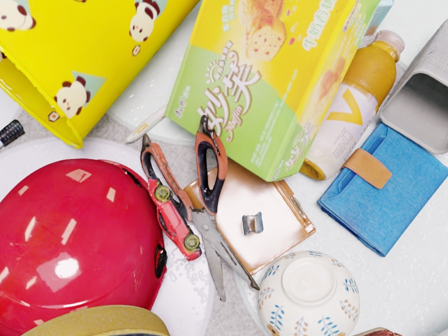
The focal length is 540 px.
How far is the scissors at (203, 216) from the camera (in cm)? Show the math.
Opposite edges: (203, 116), (256, 290)
Real span parallel to the image plane: about 20.6 cm
Span in pixels = sqrt((256 - 203)^2 + (290 - 116)^2) = 182 px
Distance = focal length * real span / span in pixels = 540 * 20.6 / 182 = 61.1 cm
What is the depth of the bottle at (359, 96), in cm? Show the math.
Opposite edges: (393, 32), (319, 180)
Real span parallel to the image plane: about 19.4 cm
Span in pixels = sqrt((393 - 319)^2 + (180 - 32)^2) = 165 px
Distance = focal length * real span / span in pixels = 540 * 19.4 / 165 = 63.5 cm
